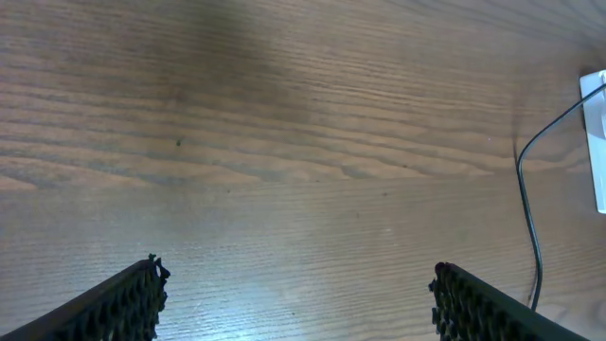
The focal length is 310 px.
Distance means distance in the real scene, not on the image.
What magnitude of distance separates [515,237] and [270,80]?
0.36m

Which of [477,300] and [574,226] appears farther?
[574,226]

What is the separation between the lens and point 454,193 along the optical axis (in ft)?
1.16

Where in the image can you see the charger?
[595,142]

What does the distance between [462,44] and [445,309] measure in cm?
38.6

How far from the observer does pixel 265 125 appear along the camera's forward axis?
10.94 inches

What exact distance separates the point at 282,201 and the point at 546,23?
48.5 cm

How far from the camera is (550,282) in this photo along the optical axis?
40.0cm

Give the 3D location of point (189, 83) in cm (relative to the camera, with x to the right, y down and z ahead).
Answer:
(-9.7, -7.3, 25.7)

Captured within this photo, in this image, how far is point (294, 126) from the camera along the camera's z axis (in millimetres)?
288

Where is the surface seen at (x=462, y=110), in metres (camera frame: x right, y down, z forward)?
(0.190, -0.074, 0.371)

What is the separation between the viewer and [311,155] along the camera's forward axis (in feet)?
0.96

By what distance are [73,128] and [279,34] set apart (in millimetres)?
188

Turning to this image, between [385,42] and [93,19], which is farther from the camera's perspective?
[385,42]

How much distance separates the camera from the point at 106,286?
0.243 feet

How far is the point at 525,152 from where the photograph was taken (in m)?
0.40

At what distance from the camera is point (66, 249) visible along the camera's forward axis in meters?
0.22

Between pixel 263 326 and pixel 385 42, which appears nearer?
pixel 263 326
